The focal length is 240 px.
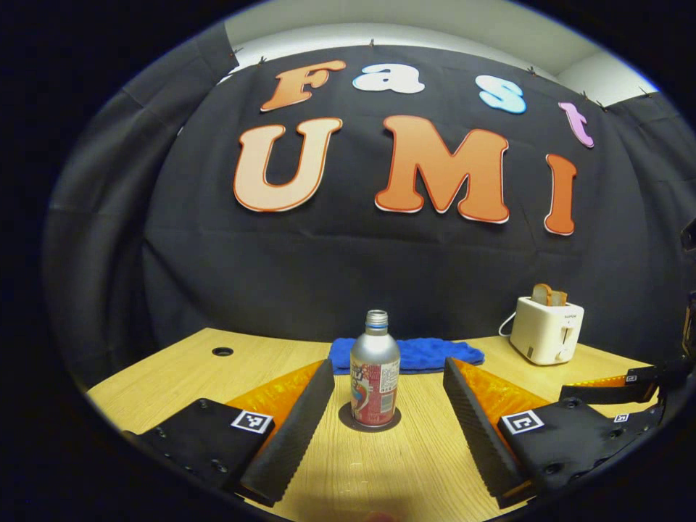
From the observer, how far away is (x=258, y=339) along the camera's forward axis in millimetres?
528

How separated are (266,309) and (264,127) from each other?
589 millimetres

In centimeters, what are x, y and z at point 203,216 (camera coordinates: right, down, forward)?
(-40.6, -13.8, 54.3)

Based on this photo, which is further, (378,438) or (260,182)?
(260,182)

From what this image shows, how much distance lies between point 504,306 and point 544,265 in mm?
188

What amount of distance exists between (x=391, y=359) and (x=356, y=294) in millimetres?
329

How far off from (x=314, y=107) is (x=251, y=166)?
0.886 feet

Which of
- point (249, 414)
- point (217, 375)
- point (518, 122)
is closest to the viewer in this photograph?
point (249, 414)

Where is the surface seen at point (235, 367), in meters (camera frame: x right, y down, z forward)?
(-0.227, 0.229, 0.369)

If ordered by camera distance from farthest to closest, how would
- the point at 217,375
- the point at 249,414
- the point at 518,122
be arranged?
the point at 518,122, the point at 217,375, the point at 249,414

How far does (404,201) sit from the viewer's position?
1.666 feet

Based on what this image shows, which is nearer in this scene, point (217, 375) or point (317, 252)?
point (217, 375)

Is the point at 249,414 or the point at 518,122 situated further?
the point at 518,122

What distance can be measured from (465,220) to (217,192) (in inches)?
26.08

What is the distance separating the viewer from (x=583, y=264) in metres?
0.428

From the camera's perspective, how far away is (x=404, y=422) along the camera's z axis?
23.6cm

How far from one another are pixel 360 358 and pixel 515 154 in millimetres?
714

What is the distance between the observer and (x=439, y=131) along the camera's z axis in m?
0.489

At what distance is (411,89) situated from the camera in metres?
0.500

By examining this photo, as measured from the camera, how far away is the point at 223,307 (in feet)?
1.826

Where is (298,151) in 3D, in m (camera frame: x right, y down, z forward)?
(-0.140, -0.320, 0.537)

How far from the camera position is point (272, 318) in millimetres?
560

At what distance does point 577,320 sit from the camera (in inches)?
12.00
